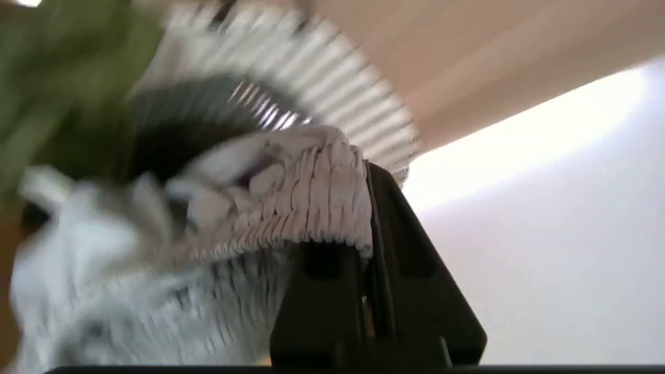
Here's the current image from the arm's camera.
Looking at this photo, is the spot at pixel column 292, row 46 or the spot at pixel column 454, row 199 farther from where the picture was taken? the spot at pixel column 454, row 199
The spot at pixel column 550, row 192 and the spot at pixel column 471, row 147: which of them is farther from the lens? the spot at pixel column 471, row 147
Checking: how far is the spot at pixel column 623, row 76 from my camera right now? 24.7 in
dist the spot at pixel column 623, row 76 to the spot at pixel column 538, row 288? 16.9 in
